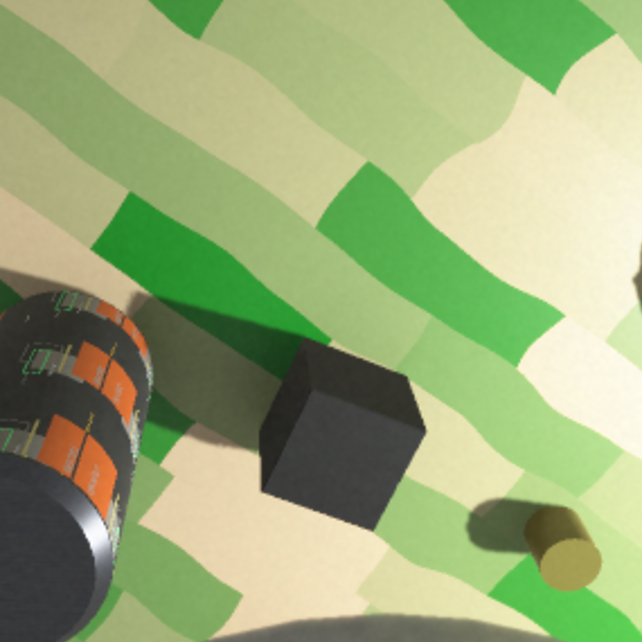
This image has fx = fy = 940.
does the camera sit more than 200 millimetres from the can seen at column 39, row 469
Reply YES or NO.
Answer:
YES.
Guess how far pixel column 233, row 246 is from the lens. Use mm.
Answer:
Roughly 348 millimetres.
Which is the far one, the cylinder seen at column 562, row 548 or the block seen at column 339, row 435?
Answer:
The cylinder.
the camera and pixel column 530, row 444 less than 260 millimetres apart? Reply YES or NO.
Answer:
NO.
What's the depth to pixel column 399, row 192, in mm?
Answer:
Roughly 344 millimetres.
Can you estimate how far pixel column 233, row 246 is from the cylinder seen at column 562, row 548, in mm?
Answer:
Roughly 176 millimetres.
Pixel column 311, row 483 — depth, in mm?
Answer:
Roughly 338 millimetres.
